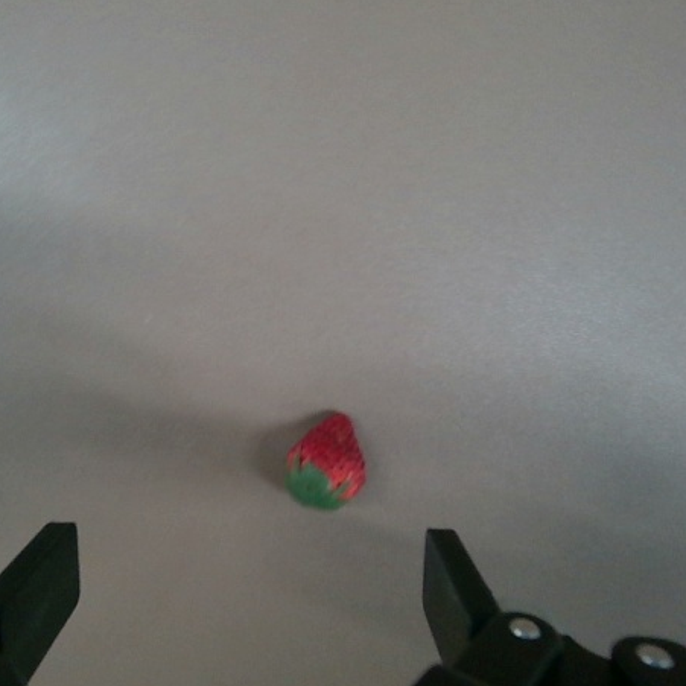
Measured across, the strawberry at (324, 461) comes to 3 cm.
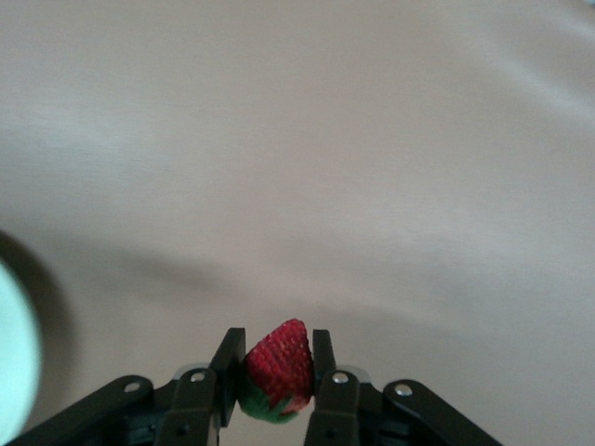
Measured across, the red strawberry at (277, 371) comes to 3 cm.
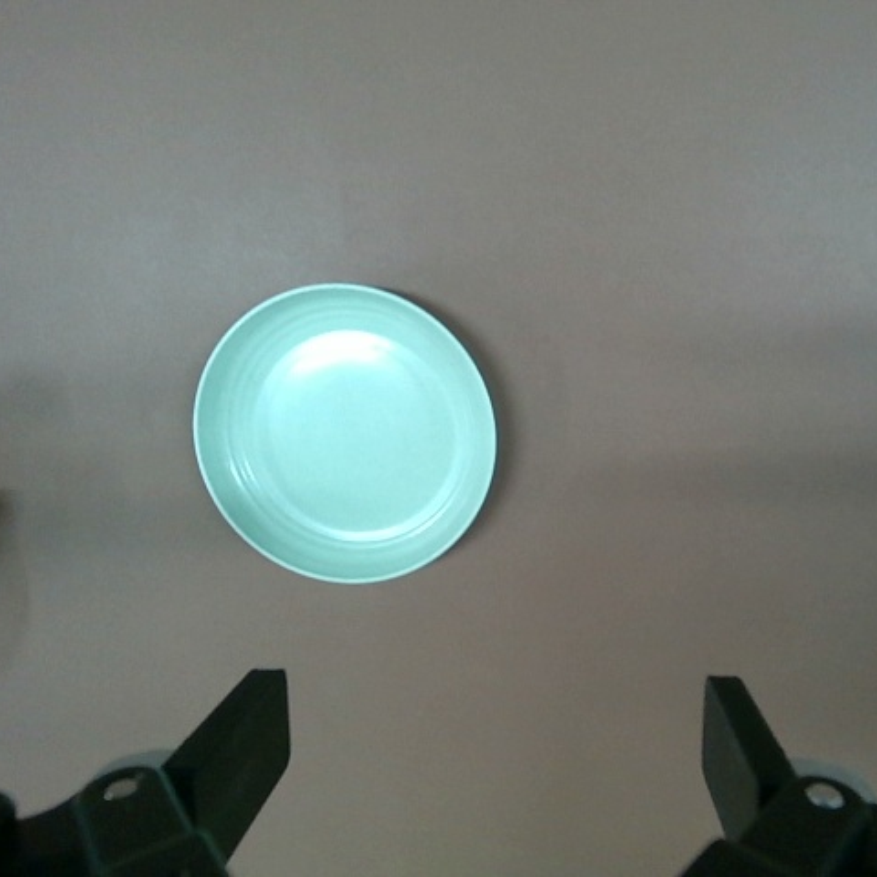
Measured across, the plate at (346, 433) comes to 20 cm.
